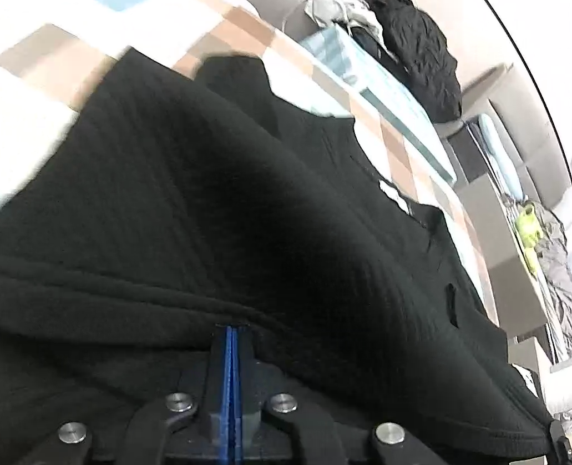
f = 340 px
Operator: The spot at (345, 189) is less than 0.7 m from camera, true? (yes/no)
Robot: Yes.
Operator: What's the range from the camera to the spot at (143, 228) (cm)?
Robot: Close to 13.7 cm.
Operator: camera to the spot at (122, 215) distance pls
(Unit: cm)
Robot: Roughly 13.3 cm.
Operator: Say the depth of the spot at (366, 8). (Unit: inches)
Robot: That's 57.4 in.
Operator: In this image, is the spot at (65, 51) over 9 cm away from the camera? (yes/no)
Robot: Yes.
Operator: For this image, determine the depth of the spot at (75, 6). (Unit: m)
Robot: 0.213 m or so.
